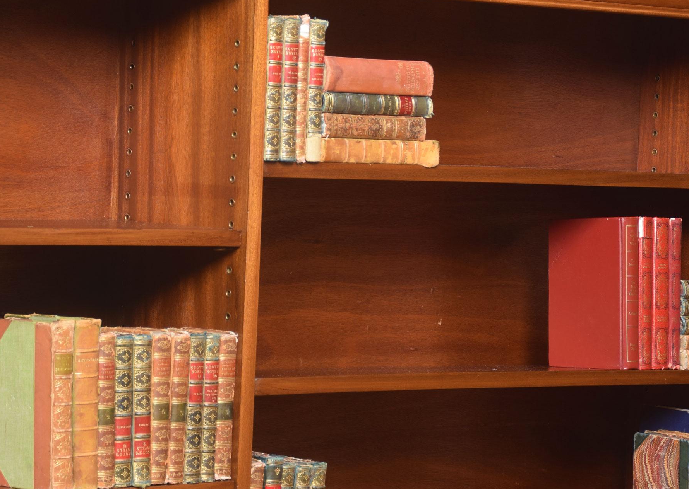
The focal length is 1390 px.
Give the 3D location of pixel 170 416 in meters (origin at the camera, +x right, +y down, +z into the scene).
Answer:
(-0.30, 0.30, 2.41)

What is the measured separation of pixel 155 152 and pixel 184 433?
569mm

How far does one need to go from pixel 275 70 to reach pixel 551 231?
0.88 m

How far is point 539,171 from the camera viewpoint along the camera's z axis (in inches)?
108

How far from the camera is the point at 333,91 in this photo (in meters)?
2.55

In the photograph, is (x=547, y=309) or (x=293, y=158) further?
(x=547, y=309)

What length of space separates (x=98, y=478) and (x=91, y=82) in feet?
2.68

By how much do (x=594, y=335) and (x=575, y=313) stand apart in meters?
0.07

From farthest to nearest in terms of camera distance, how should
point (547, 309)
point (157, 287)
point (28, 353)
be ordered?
point (547, 309), point (157, 287), point (28, 353)

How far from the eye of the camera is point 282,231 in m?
2.92

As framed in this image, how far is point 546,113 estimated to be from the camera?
3235 mm

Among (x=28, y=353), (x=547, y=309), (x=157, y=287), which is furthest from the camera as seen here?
(x=547, y=309)

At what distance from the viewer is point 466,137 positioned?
3.13 m

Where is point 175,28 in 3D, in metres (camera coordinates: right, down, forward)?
(-0.32, -0.41, 2.64)

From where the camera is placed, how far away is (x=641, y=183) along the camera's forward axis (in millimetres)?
2882

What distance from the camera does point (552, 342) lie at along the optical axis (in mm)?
3057

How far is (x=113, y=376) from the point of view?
2.33 meters

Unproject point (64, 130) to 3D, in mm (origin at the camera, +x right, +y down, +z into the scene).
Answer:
(-548, -223, 2695)

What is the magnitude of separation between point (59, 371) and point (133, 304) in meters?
0.49

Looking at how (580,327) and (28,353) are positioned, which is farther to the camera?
(580,327)

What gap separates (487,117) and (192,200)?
2.86ft

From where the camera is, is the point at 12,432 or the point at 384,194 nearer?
the point at 12,432

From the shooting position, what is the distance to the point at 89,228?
2.33 metres
